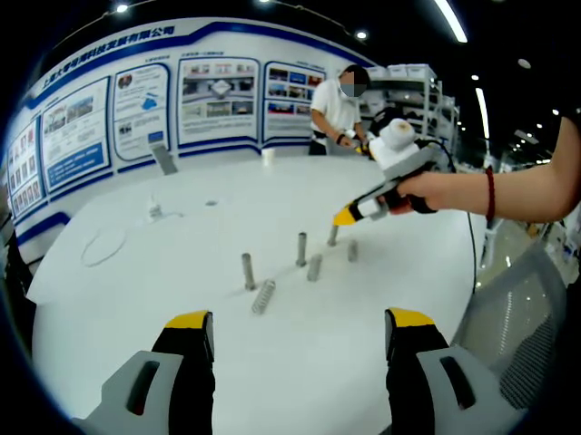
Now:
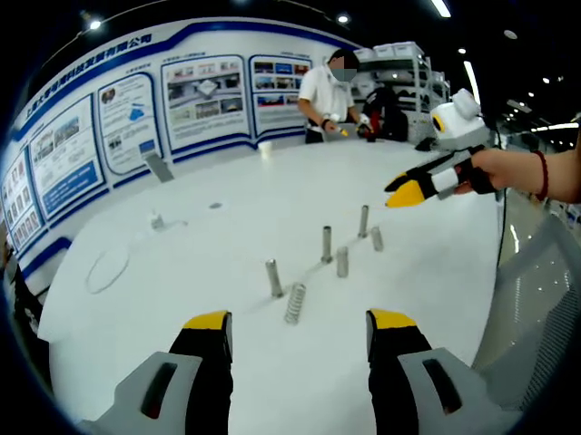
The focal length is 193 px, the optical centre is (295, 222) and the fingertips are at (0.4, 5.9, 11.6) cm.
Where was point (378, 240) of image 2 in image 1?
[352, 251]
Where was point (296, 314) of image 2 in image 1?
[263, 306]
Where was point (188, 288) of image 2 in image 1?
[174, 273]
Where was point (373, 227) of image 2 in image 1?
[349, 240]
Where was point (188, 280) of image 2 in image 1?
[175, 266]
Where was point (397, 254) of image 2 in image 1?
[369, 265]
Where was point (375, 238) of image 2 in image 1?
[350, 249]
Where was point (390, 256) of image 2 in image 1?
[362, 267]
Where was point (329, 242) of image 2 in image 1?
[303, 247]
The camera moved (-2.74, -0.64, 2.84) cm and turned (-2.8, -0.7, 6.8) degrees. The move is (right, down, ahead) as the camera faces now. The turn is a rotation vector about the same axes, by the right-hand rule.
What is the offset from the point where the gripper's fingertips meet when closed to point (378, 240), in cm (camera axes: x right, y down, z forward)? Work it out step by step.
In image 1: (352, 251)
Lens distortion: too large to triangulate
Estimated depth ≈ 29.9 cm
Right of the camera ≈ 13.7 cm
Down from the camera ≈ 3.0 cm
Offset = (right, down, depth) − fingertips = (13.7, 3.0, 29.9) − (0.4, 5.9, 11.6) = (13.3, -2.9, 18.3) cm
If I closed now, would that point be between the fingertips? no
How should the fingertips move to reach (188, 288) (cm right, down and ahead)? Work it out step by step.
In image 1: (174, 273)
Lens distortion: too large to triangulate
Estimated depth ≈ 24.6 cm
Right of the camera ≈ -16.2 cm
Down from the camera ≈ 10.0 cm
Offset = (right, down, depth) − fingertips = (-16.2, 10.0, 24.6) − (0.4, 5.9, 11.6) = (-16.6, 4.1, 13.0) cm
If I closed now, would that point be between the fingertips? no
